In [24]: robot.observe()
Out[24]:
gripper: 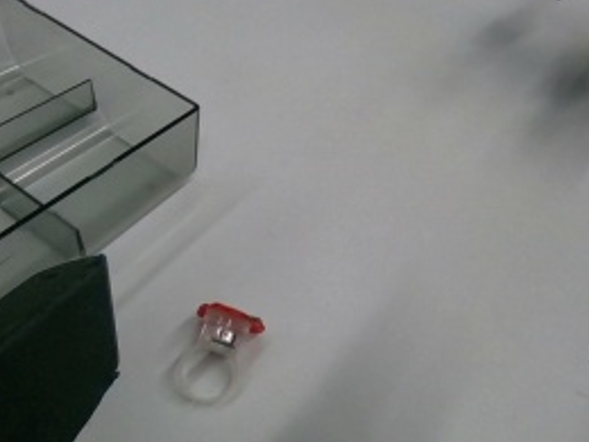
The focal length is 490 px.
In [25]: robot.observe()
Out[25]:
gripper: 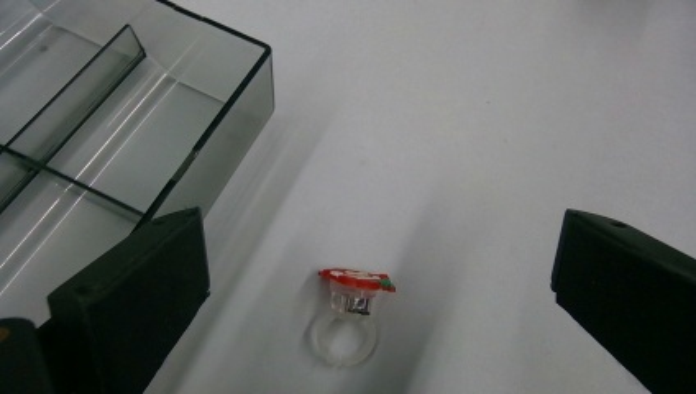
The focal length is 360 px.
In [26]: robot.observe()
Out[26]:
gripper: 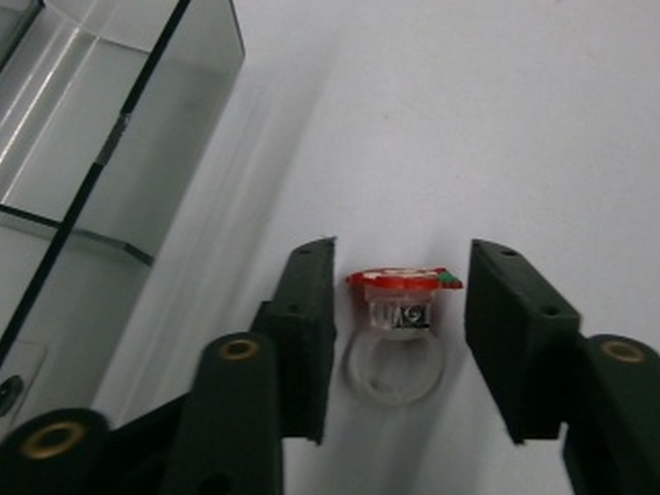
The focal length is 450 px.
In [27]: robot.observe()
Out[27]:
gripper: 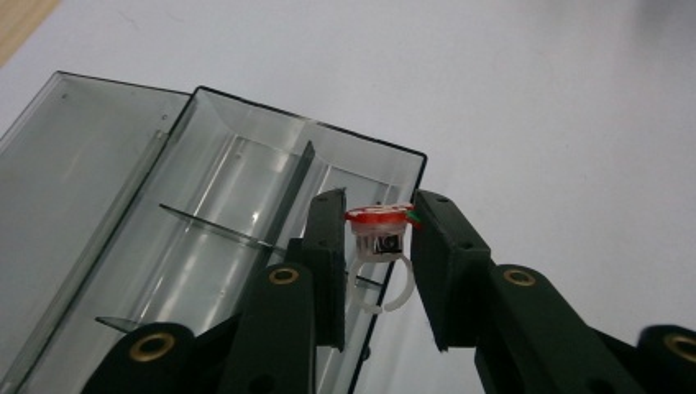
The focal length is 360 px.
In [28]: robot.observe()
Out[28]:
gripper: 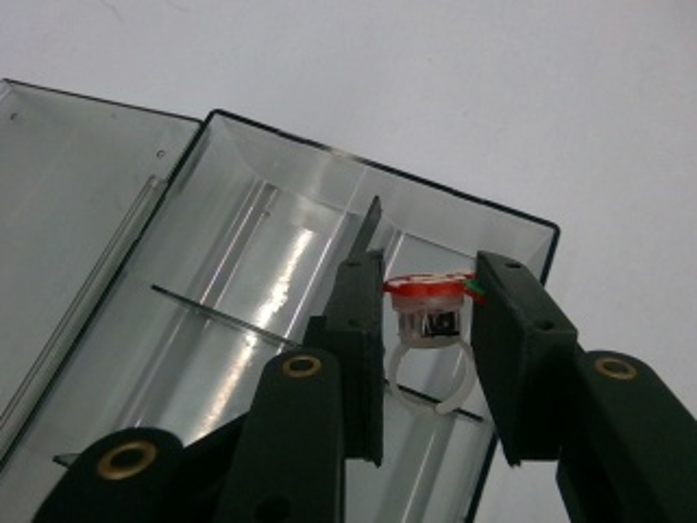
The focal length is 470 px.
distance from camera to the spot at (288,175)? about 18.6cm
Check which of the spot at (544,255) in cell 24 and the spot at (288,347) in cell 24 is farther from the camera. the spot at (544,255) in cell 24
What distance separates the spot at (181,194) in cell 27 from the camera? about 20.6cm
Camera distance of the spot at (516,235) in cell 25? about 15.1cm
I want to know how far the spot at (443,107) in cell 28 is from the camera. about 21.2cm
